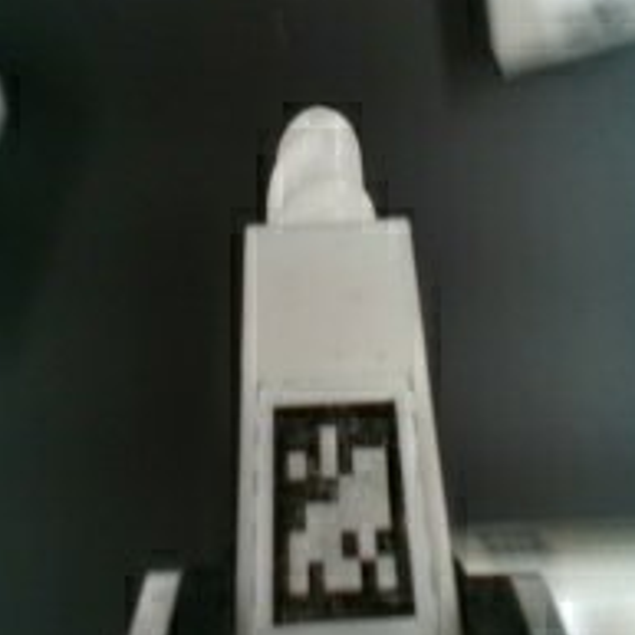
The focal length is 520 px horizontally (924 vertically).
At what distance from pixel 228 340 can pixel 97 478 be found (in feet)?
0.17

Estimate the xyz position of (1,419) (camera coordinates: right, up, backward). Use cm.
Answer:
(-10.7, -2.0, -17.7)

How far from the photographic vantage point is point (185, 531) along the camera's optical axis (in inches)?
6.97

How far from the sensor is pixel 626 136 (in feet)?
0.62

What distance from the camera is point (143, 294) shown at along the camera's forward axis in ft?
0.59

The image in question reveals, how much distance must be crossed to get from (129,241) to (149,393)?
0.03 meters

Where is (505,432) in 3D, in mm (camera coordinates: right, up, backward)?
(66, -23, -182)

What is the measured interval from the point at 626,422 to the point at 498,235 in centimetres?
5.8

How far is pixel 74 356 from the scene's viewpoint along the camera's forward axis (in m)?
0.18

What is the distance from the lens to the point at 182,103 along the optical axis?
18.4 cm

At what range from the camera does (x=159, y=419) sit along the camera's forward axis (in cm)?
17.8

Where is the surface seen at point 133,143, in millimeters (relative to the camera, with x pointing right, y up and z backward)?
(-64, 34, -182)

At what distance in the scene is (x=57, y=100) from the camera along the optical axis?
0.18 meters

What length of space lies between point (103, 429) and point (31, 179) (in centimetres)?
5.5

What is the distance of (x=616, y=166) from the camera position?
7.38 inches

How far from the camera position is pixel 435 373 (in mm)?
182

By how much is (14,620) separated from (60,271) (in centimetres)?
6.8

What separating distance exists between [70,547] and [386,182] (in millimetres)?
130
